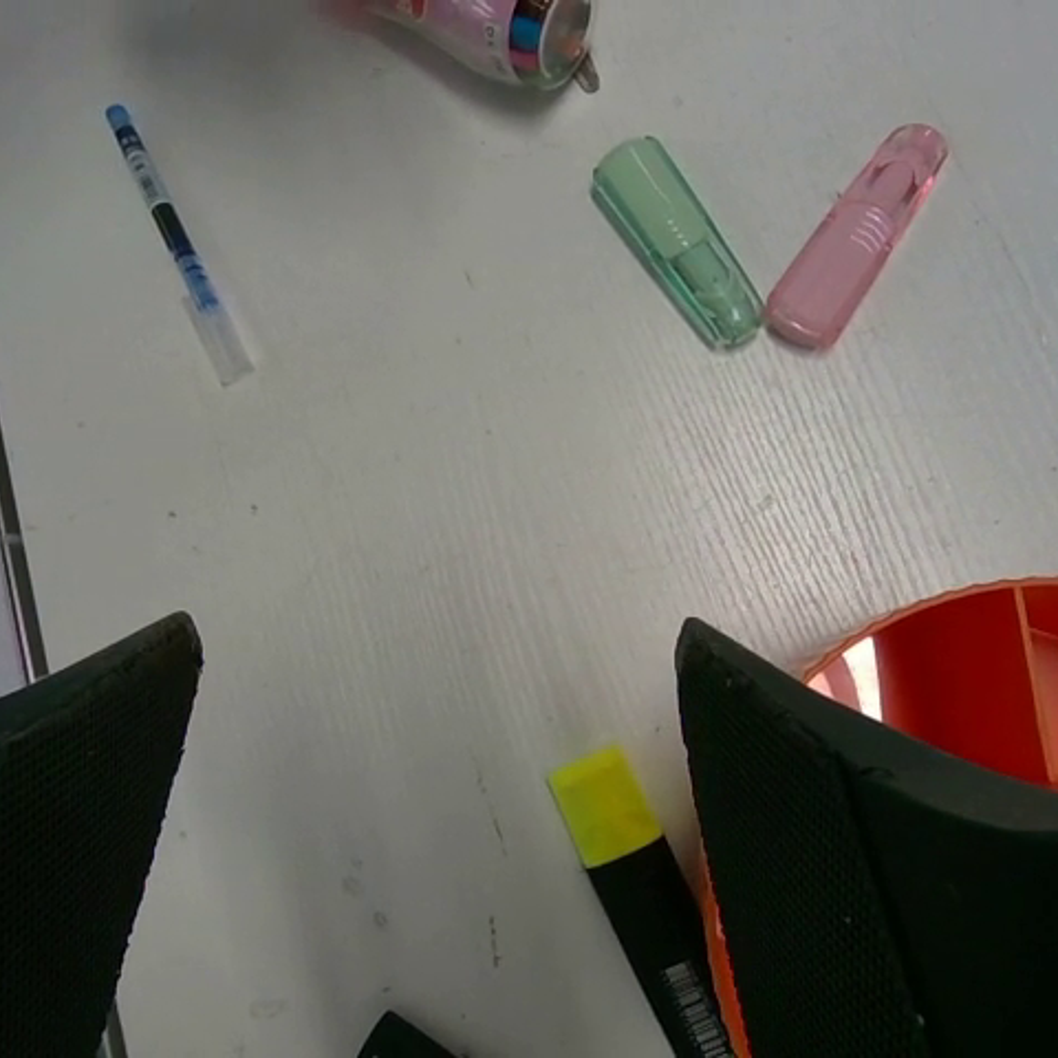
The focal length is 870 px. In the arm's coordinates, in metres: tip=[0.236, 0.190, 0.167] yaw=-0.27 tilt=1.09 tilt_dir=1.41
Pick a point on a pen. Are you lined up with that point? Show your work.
Pen: pixel (212, 320)
Going straight down, the gripper lands at: (543, 676)
Error right in the image ~ -0.134 m
Error up in the image ~ 0.142 m
Image right, in the arm's axes = (cos(yaw), sin(yaw)) = (cos(-0.27), sin(-0.27)) = (0.964, -0.267)
Image up, in the arm's axes = (-sin(yaw), cos(yaw)) = (0.267, 0.964)
Move = error right * image right + error up * image up = -0.134 * (0.964, -0.267) + 0.142 * (0.267, 0.964) = (-0.091, 0.173) m
Target = tip + move = (0.236, 0.190) + (-0.091, 0.173) = (0.145, 0.363) m
Distance to move = sqrt((-0.091)**2 + 0.173**2) = 0.195 m
Lined up (within 0.02 m)? 0.195 >= 0.02, so no
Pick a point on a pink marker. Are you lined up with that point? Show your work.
Pink marker: pixel (829, 276)
Going straight down, the gripper lands at: (543, 676)
Error right in the image ~ 0.100 m
Error up in the image ~ 0.133 m
Image right, in the arm's axes = (cos(yaw), sin(yaw)) = (cos(-0.27), sin(-0.27)) = (0.964, -0.267)
Image up, in the arm's axes = (-sin(yaw), cos(yaw)) = (0.267, 0.964)
Move = error right * image right + error up * image up = 0.100 * (0.964, -0.267) + 0.133 * (0.267, 0.964) = (0.132, 0.102) m
Target = tip + move = (0.236, 0.190) + (0.132, 0.102) = (0.368, 0.292) m
Distance to move = sqrt(0.132**2 + 0.102**2) = 0.167 m
Lined up (within 0.02 m)? 0.167 >= 0.02, so no
